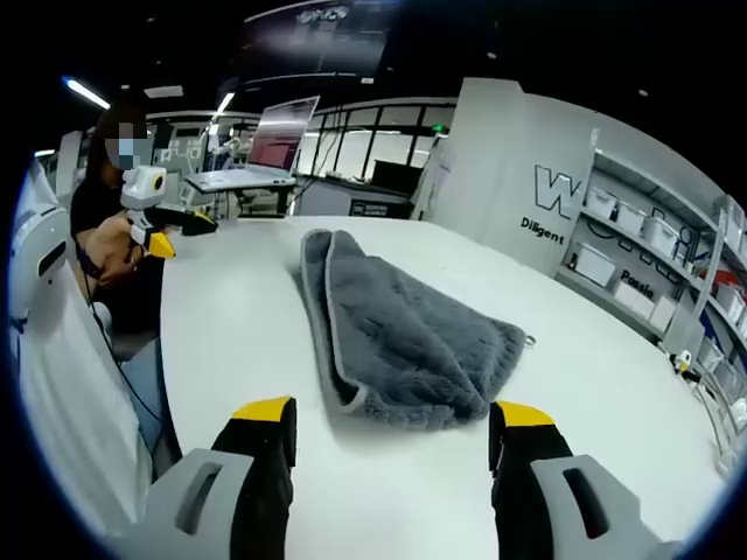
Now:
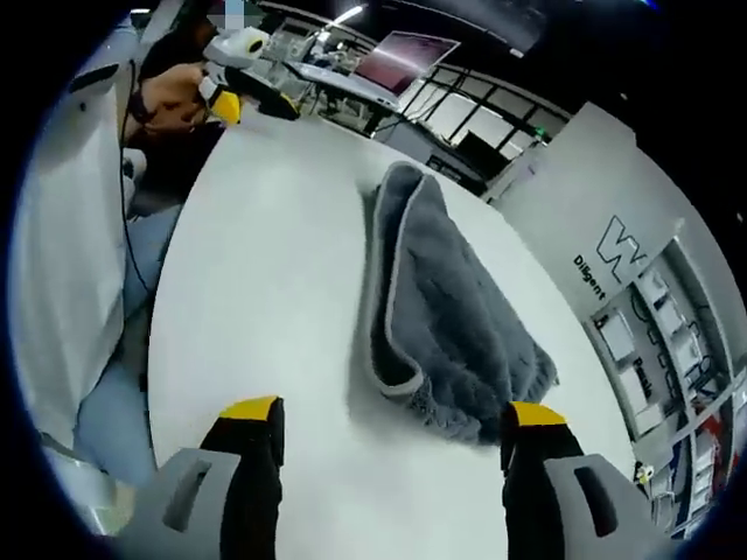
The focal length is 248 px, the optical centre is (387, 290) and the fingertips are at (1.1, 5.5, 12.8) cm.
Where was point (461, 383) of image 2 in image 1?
[418, 384]
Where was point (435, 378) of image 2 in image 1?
[392, 389]
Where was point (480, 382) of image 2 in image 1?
[433, 375]
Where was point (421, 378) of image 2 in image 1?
[364, 391]
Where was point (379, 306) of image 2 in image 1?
[330, 356]
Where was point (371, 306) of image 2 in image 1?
[324, 358]
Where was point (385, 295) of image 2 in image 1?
[331, 346]
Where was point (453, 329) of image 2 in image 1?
[394, 347]
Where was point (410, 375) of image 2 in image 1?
[355, 392]
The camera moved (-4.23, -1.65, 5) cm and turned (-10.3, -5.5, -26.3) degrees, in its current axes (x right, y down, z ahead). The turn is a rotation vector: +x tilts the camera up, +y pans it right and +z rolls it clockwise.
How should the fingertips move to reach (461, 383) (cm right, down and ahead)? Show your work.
In image 1: (418, 384)
Lens distortion: too large to triangulate
Estimated depth ≈ 17.6 cm
Right of the camera ≈ 5.7 cm
Down from the camera ≈ 7.2 cm
Offset = (right, down, depth) − fingertips = (5.7, 7.2, 17.6) − (1.1, 5.5, 12.8) = (4.6, 1.7, 4.8) cm
If I closed now, would that point be between the fingertips? no
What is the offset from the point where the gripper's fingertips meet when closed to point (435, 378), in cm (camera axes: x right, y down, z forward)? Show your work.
In image 1: (392, 389)
Lens distortion: too large to triangulate
Estimated depth ≈ 17.6 cm
Right of the camera ≈ 3.7 cm
Down from the camera ≈ 6.6 cm
Offset = (right, down, depth) − fingertips = (3.7, 6.6, 17.6) − (1.1, 5.5, 12.8) = (2.6, 1.1, 4.8) cm
If I closed now, would that point be between the fingertips? no
